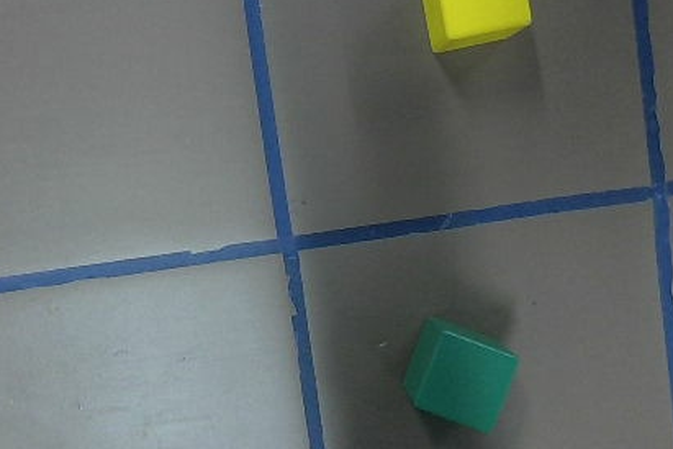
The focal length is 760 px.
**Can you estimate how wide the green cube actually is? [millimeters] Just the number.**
60

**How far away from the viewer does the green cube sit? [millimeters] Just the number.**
446

